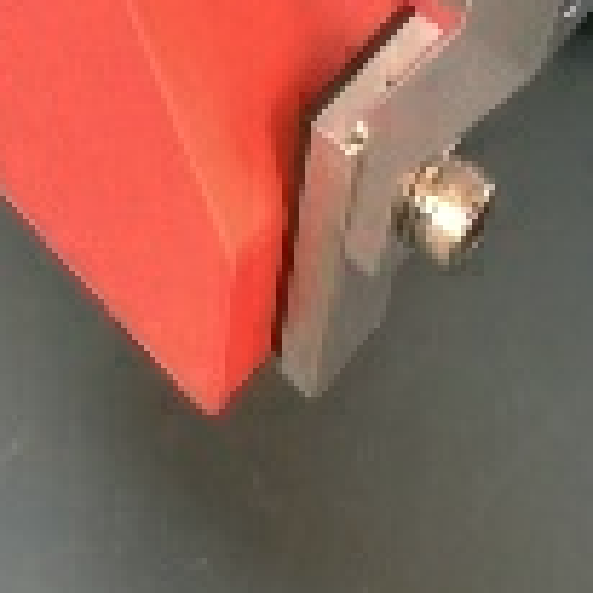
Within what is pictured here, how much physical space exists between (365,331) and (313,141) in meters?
0.03

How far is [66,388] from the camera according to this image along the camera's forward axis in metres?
0.19

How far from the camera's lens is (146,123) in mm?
114

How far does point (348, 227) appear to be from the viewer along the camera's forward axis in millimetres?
113

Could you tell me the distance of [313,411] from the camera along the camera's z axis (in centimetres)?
20.1

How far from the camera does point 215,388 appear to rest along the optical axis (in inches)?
5.09

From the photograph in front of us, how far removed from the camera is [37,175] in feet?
0.45

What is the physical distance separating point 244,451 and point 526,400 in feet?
0.22

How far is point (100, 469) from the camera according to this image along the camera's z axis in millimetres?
185

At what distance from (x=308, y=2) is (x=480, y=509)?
10.4cm

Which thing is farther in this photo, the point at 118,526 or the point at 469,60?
the point at 118,526

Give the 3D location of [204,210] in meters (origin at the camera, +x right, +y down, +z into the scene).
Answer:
(-0.012, -0.008, 0.114)

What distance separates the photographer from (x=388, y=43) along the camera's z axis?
11.3cm

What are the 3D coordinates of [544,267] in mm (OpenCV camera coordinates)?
(60, -5, 234)

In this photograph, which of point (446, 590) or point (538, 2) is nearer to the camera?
point (538, 2)

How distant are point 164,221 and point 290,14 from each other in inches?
1.03

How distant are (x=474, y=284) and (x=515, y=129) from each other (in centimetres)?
4.6

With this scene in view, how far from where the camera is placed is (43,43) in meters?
0.12

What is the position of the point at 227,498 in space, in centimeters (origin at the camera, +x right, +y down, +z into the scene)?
(-1.5, 3.2, 18.7)
